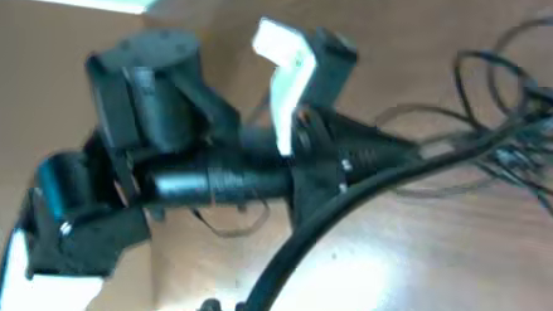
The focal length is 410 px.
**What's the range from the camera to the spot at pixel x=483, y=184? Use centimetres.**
39.4

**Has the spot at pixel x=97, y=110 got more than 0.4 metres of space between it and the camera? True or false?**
false

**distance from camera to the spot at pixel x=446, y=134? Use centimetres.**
42.0

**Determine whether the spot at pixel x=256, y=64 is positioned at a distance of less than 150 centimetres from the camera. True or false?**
true

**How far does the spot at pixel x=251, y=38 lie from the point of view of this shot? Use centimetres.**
68.3

